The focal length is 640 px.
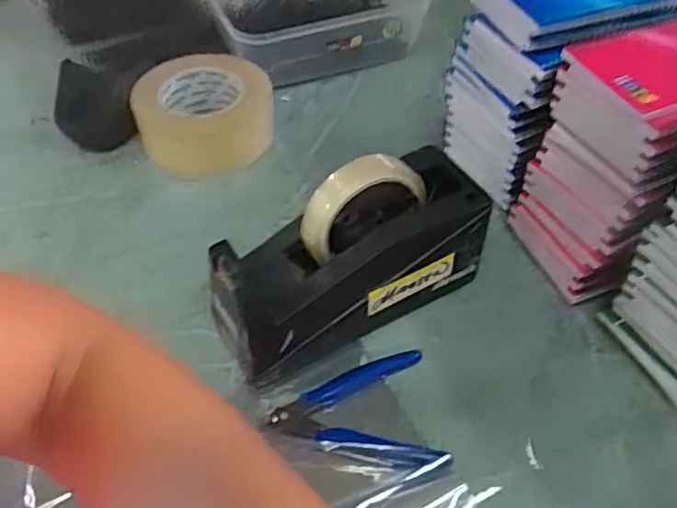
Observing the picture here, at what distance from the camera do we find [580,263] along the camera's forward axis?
1.641ft

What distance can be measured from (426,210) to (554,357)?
0.146m

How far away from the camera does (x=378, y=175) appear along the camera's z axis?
0.424m

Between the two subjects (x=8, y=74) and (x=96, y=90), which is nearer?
(x=96, y=90)

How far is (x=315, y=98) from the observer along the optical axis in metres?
0.712

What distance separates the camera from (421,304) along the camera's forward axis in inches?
19.85

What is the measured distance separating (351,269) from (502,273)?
161 mm

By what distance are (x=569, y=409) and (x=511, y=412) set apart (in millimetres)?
41

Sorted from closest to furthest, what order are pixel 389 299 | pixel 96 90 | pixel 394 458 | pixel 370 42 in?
pixel 394 458 < pixel 389 299 < pixel 96 90 < pixel 370 42

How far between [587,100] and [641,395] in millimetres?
212

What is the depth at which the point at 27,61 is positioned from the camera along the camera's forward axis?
70.3 centimetres

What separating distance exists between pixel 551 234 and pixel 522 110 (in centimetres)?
10.2

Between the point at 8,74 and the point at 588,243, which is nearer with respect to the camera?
the point at 588,243

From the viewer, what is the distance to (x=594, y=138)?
0.452 meters

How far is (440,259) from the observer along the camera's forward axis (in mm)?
467

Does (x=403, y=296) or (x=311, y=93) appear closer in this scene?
(x=403, y=296)

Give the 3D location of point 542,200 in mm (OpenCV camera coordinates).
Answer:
(166, -44, 519)

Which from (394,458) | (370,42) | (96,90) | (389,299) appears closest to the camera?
(394,458)

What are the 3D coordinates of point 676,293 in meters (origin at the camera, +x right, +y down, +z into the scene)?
(0.225, 0.026, 0.425)

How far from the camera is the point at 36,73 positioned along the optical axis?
0.690 metres

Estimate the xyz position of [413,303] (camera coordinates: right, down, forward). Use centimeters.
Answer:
(5.9, 3.9, 50.4)

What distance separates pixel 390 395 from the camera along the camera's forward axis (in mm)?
454

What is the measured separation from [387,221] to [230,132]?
23.8 centimetres
